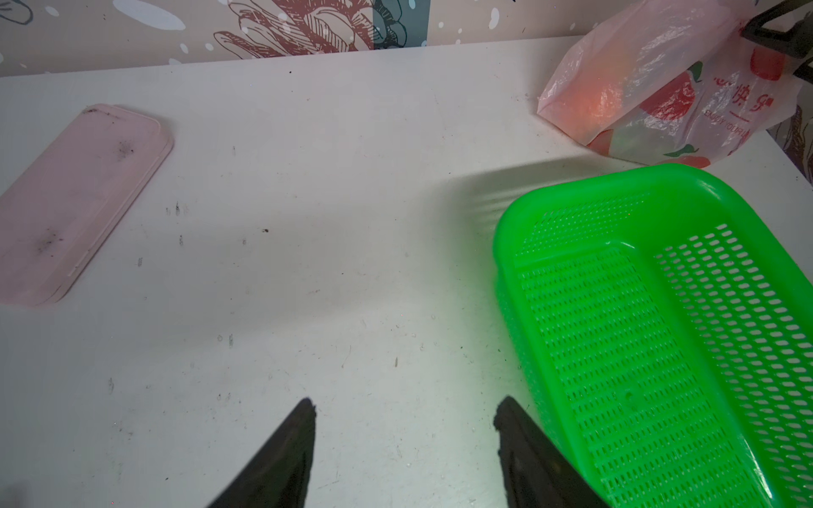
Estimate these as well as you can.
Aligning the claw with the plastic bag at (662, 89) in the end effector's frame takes 306 mm to the right and 93 mm up.
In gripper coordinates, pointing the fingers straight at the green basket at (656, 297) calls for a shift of 296 mm to the right and 110 mm down.
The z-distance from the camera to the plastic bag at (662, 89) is 334 mm.
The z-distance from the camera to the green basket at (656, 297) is 332 mm.
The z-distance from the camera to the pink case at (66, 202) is 273 mm.
